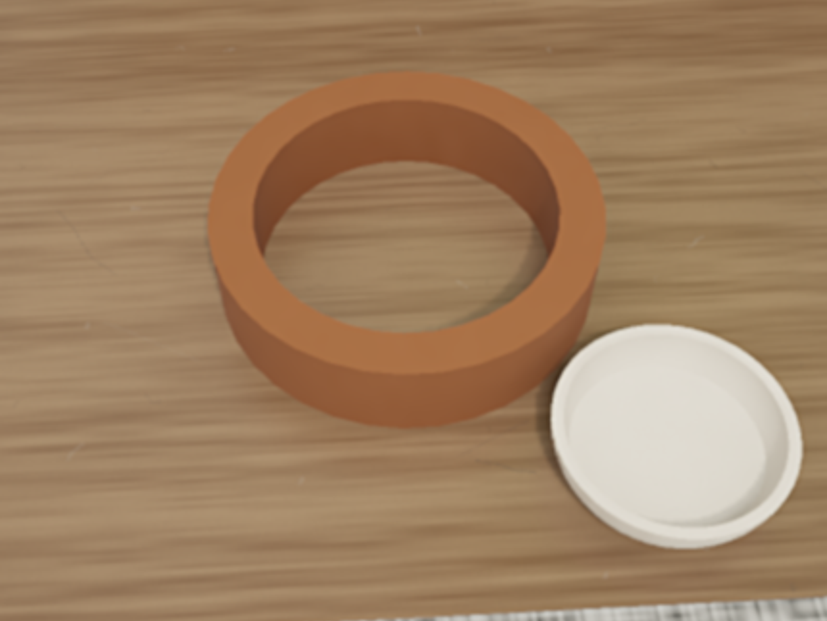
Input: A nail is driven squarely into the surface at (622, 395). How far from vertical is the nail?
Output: 0°
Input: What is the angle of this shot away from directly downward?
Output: 36°
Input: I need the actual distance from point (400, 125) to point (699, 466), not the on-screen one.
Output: 0.120 meters
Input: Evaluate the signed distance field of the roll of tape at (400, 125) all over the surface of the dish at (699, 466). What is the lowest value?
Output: 0.006 meters
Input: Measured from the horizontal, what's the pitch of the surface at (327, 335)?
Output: 0°
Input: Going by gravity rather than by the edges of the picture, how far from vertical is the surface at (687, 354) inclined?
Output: 15°
